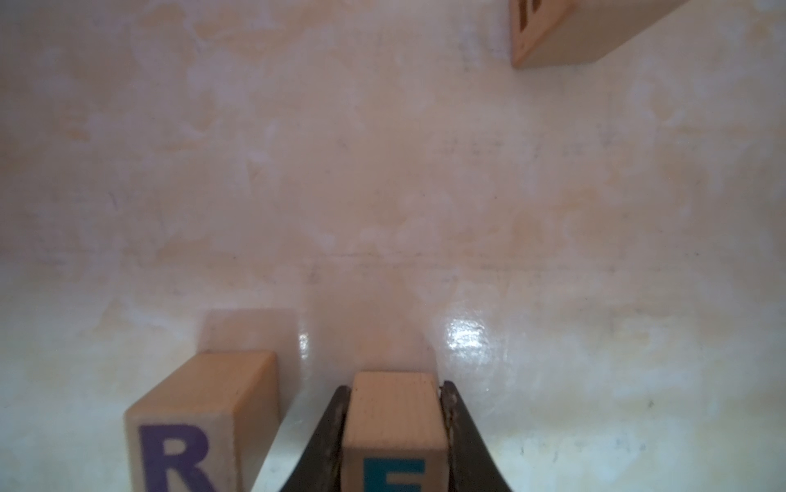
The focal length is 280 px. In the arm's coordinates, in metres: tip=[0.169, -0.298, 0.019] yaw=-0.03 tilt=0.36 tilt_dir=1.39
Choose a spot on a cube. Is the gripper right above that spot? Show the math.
Cube: pixel (394, 446)
Spot straight below the gripper: (388, 396)
Error right in the image ≈ 0.000 m
Error up in the image ≈ 0.005 m, ignoring height (the point only appears below the landing spot because of the viewpoint)
Image right, in the arm's axes = (cos(yaw), sin(yaw)) = (cos(-0.03), sin(-0.03)) = (1.000, -0.030)
Image up, in the arm's axes = (-sin(yaw), cos(yaw)) = (0.030, 1.000)
Move = error right × image right + error up × image up = 0.000 × (1.000, -0.030) + 0.005 × (0.030, 1.000) = (0.000, 0.005) m
New position = tip + move = (0.169, -0.298) + (0.000, 0.005) = (0.169, -0.293) m
Length of the move = √(0.000² + 0.005²) = 0.005 m
Lined up (within 0.02 m)? 0.005 < 0.02, so yes
